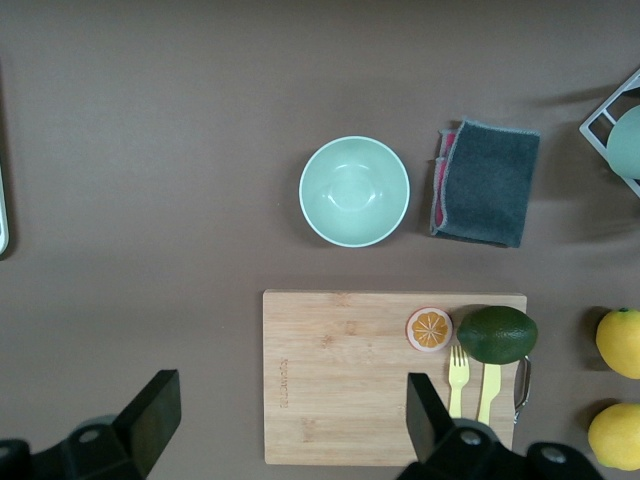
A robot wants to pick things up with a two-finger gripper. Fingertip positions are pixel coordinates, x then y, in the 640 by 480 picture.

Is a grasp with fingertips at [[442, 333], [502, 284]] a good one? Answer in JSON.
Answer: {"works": false, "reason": "slips"}

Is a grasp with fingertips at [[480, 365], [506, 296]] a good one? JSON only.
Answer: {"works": true}

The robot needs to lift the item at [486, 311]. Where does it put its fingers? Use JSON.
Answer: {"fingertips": [[492, 295], [496, 366]]}

